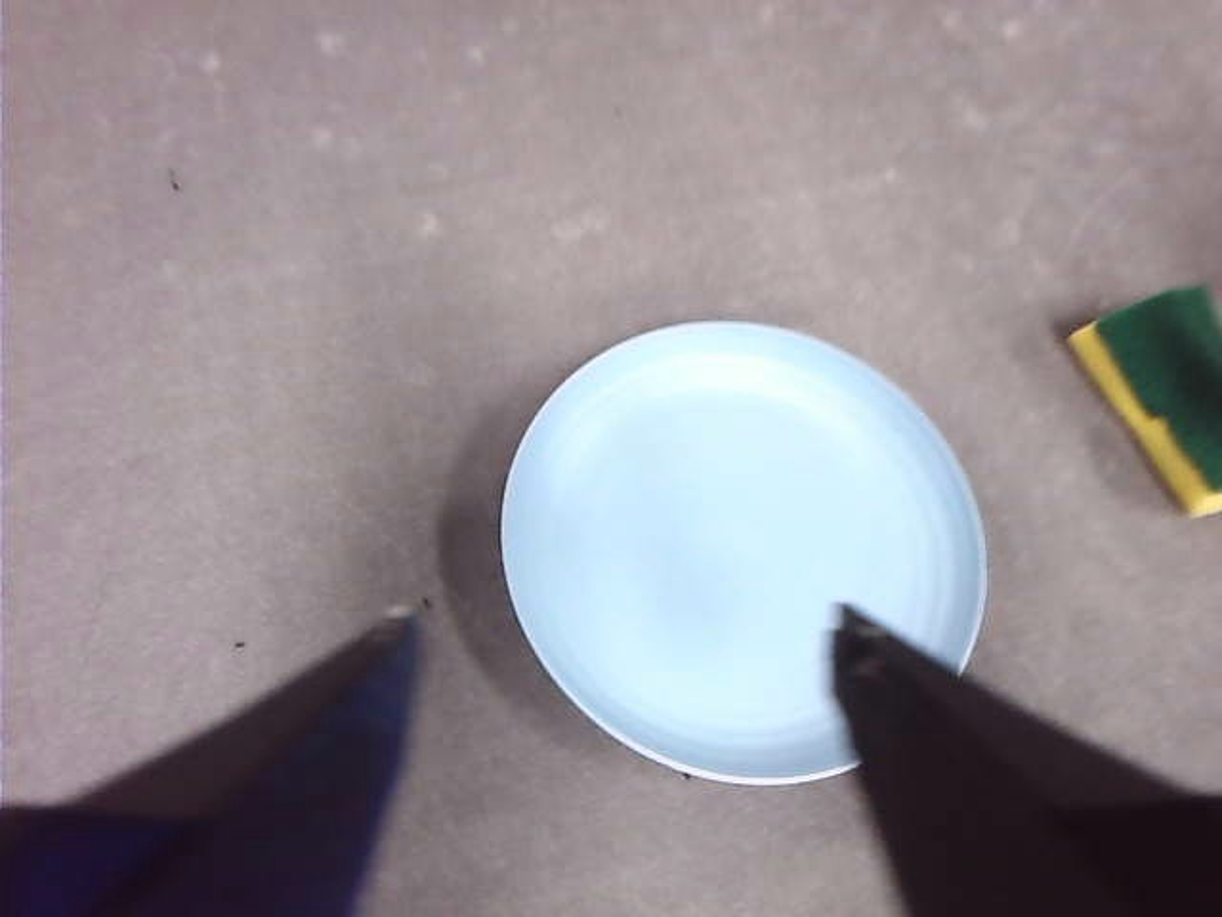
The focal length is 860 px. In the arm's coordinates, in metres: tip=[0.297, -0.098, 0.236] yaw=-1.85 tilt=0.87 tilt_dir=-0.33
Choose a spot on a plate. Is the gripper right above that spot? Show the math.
Plate: at (722, 478)
Where the gripper would land: (588, 821)
Error right in the image: about 0.058 m
Error up in the image: about 0.142 m
Image right, in the arm's axes = (cos(yaw), sin(yaw)) = (cos(-1.85), sin(-1.85)) = (-0.276, -0.961)
Image up, in the arm's axes = (-sin(yaw), cos(yaw)) = (0.961, -0.276)
Move = error right * image right + error up * image up = 0.058 * (-0.276, -0.961) + 0.142 * (0.961, -0.276) = (0.120, -0.095) m
New position = tip + move = (0.297, -0.098) + (0.120, -0.095) = (0.417, -0.193) m
Length of the move = sqrt(0.120^2 + (-0.095)^2) = 0.153 m
Lined up (within 0.02 m)? 0.153 >= 0.02, so no
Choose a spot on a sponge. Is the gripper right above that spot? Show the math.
Sponge: at (1152, 354)
Where the gripper would land: (588, 821)
Error right in the image: about 0.260 m
Error up in the image: about 0.203 m
Image right, in the arm's axes = (cos(yaw), sin(yaw)) = (cos(-1.85), sin(-1.85)) = (-0.276, -0.961)
Image up, in the arm's axes = (-sin(yaw), cos(yaw)) = (0.961, -0.276)
Move = error right * image right + error up * image up = 0.260 * (-0.276, -0.961) + 0.203 * (0.961, -0.276) = (0.123, -0.306) m
New position = tip + move = (0.297, -0.098) + (0.123, -0.306) = (0.420, -0.404) m
Length of the move = sqrt(0.123^2 + (-0.306)^2) = 0.330 m
Lined up (within 0.02 m)? 0.330 >= 0.02, so no
